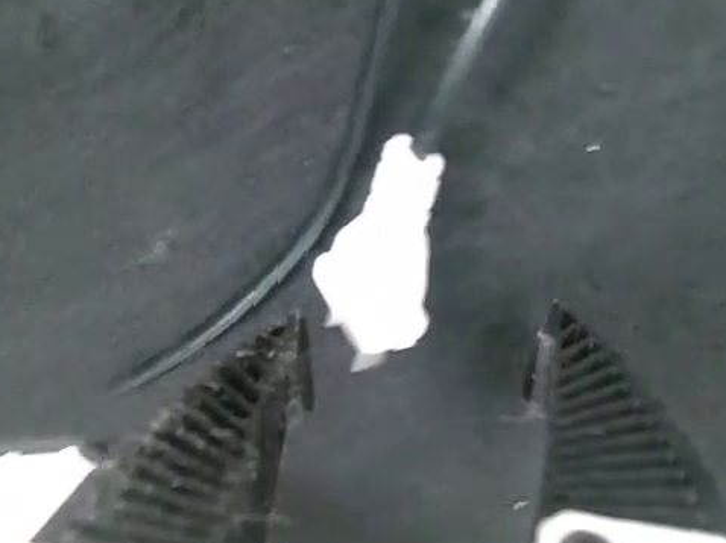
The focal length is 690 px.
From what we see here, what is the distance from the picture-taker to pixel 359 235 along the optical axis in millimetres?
138

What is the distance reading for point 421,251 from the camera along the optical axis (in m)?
0.14

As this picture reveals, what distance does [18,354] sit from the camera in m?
0.16

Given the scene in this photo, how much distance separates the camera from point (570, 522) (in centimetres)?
8.1

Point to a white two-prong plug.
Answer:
(378,261)

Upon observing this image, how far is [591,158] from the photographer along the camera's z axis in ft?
0.42

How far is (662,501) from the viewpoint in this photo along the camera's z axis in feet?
0.28

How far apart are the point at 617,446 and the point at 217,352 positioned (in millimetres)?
92

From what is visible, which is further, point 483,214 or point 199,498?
point 483,214

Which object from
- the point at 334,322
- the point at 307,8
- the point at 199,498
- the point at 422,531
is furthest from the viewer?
the point at 422,531

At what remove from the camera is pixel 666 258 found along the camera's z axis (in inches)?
5.49

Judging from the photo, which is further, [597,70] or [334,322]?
[334,322]

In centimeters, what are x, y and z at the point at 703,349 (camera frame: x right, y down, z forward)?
(7.4, 1.7, 15.1)

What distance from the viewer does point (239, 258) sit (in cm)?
14.3

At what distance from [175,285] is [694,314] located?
0.361ft

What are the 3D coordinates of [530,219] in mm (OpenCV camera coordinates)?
(33, -10, 136)

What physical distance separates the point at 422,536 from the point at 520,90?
0.12 metres
